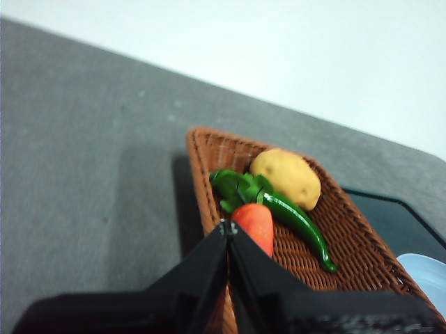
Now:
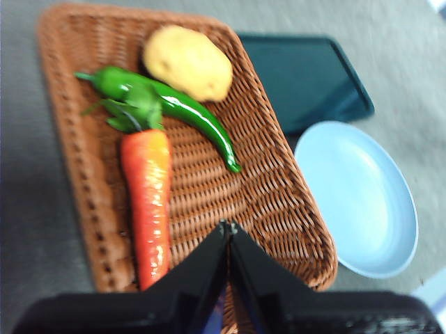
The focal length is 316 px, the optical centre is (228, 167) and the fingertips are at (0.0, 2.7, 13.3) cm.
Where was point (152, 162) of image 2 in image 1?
[257, 225]
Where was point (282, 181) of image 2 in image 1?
[386, 278]
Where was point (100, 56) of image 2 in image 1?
[218, 165]
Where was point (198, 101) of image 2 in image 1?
[294, 203]
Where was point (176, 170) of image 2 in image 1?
[274, 255]
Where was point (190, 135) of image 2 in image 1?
[287, 234]
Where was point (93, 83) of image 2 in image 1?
[212, 176]
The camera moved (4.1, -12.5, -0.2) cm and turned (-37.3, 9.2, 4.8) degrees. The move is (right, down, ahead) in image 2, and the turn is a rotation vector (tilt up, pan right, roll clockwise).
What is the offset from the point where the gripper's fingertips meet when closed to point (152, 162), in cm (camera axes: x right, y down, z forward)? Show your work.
In image 1: (257, 225)
Lens distortion: small
With the camera's turn undone = (257, 225) rotated by (37.3, -9.2, -4.8) degrees = (200, 6)
Parallax in y = 6 - 162 = -156 px
Pixels from centre = 6 - 167 = -161 px
Depth = (focal length * move down - pixels from centre * move ahead) / parallax = (316 * (-12.5) - (-161) * (-0.2)) / (-156) = (-3950 - 32.2) / (-156) = -3982.2 / (-156) = 25.5 cm
Right of the camera = (x - centre x) * depth / focal length = (152 - 228) * 25.5 / 316 = -6.1 cm
Down from the camera = (y - centre y) * depth / focal length = (162 - 167) * 25.5 / 316 = -0.4 cm
From the fingertips = (right, down, depth) - fingertips = (-6.1, -0.4, 25.5) - (0.0, 2.7, 13.3) = (-6.1, -3.1, 12.2) cm
Between the fingers? no
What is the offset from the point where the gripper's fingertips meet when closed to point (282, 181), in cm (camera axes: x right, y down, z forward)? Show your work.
In image 1: (386, 278)
Lens distortion: small
With the camera's turn undone = (386, 278) rotated by (37.3, -9.2, -4.8) degrees = (326, 53)
Parallax in y = 53 - 181 = -128 px
Pixels from centre = 53 - 167 = -114 px
Depth = (focal length * move down - pixels from centre * move ahead) / parallax = (316 * (-12.5) - (-114) * (-0.2)) / (-128) = (-3950 - 22.8) / (-128) = -3972.8 / (-128) = 31.0 cm
Right of the camera = (x - centre x) * depth / focal length = (282 - 228) * 31.0 / 316 = 5.3 cm
Down from the camera = (y - centre y) * depth / focal length = (181 - 167) * 31.0 / 316 = 1.4 cm
From the fingertips = (right, down, depth) - fingertips = (5.3, 1.4, 31.0) - (0.0, 2.7, 13.3) = (5.3, -1.3, 17.7) cm
Between the fingers? no
